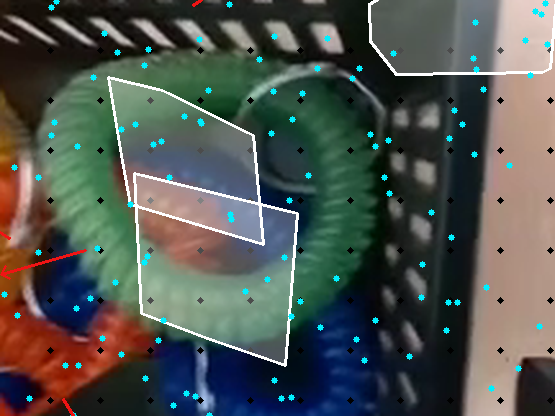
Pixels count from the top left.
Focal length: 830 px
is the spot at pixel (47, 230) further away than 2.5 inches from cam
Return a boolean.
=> True
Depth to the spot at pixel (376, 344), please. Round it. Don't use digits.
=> Five inches.
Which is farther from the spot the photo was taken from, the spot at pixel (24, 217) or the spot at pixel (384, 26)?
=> The spot at pixel (24, 217).
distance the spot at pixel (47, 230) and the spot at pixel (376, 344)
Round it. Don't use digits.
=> Two inches.
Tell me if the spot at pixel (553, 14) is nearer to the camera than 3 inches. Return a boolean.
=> False
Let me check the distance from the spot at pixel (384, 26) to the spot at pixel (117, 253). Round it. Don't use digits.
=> Two inches.
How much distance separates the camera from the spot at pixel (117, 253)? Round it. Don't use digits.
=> Five inches.
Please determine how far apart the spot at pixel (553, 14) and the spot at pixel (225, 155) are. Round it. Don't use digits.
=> Two inches.
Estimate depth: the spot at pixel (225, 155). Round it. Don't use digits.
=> Six inches.
